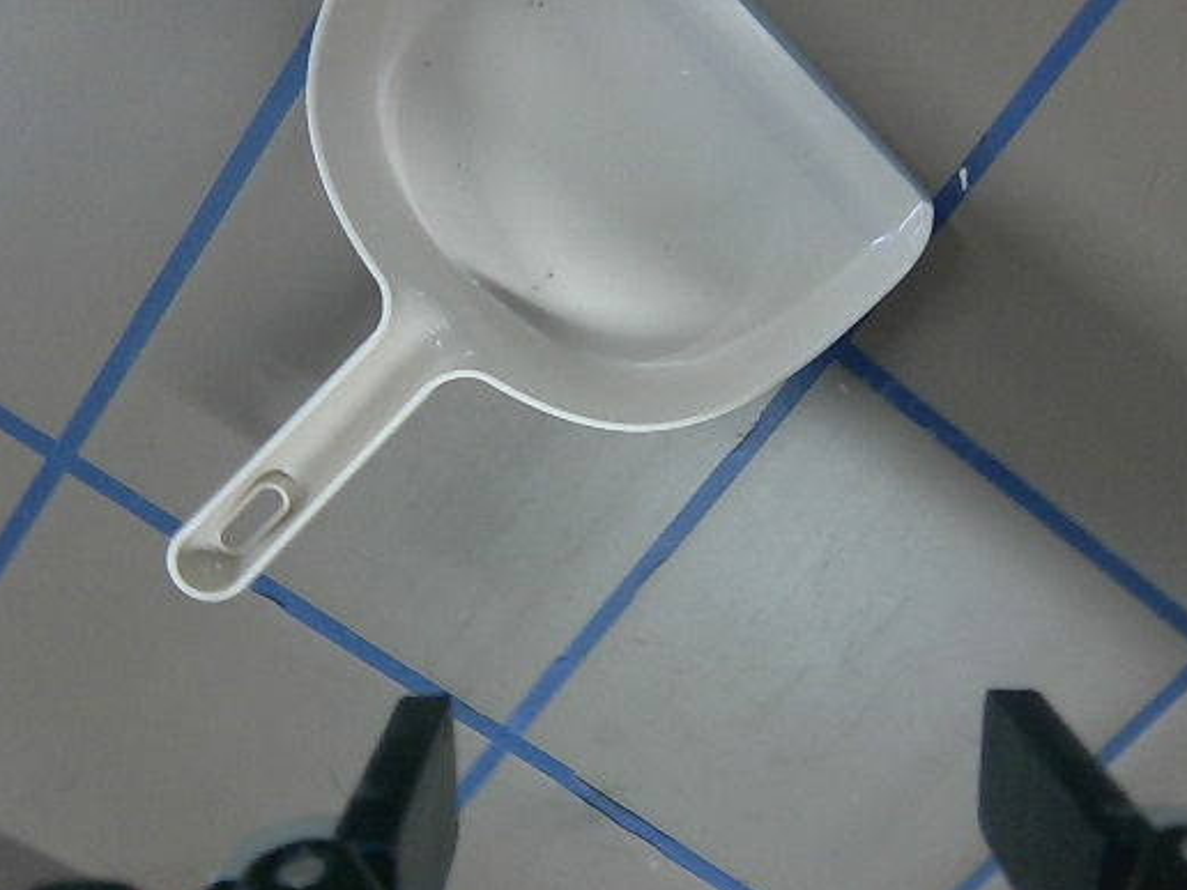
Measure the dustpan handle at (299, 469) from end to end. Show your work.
True size ≈ 14.1 cm
Edge pixels: (183, 590), (441, 322)
Apparent size = √((441 − 183)² + (590 − 322)²) = 372 px
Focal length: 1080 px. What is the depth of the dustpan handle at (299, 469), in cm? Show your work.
Depth = focal length × true size ÷ apparent size = 1080 × 14.1 ÷ 372 = 40.9 cm
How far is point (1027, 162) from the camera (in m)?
0.426
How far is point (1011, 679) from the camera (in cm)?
49.4
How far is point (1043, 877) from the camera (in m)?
0.123
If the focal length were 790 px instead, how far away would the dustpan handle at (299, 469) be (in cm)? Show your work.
Depth = focal length × true size ÷ apparent size = 790 × 14.1 ÷ 372 = 29.9 cm
